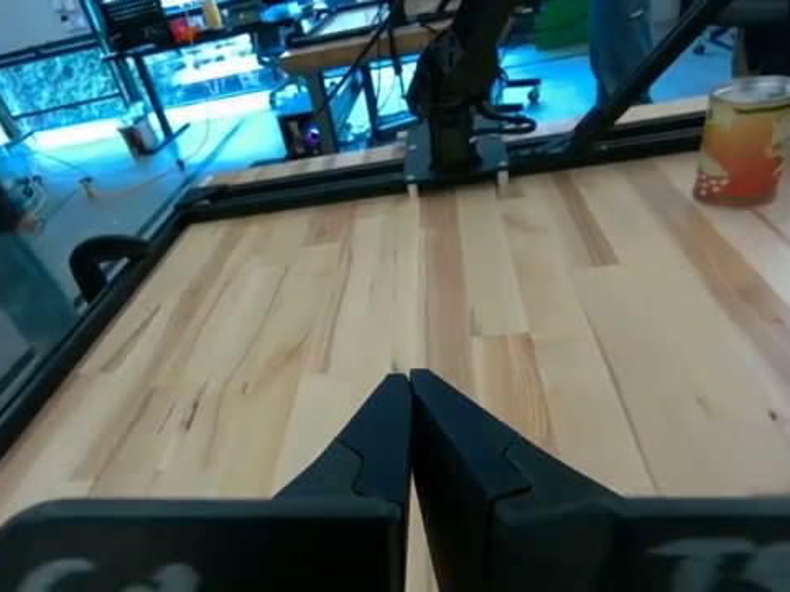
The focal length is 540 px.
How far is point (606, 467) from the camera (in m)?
0.296
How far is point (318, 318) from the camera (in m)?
0.475
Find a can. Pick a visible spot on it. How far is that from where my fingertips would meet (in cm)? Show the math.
Where the fingertips would meet: at (405, 394), depth ≈ 11.0 cm
Can: at (754, 106), depth ≈ 43.3 cm
Forward = object depth - fingertip depth = 43.3 - 11.0 = 32.3 cm
Right of the fingertips ≈ 31.7 cm
Down from the fingertips ≈ -17.9 cm
Distance = √(forward² + right² + down²) = √(32.3² + 31.7² + (-17.9)²) = 48.7 cm
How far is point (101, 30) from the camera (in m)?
3.675
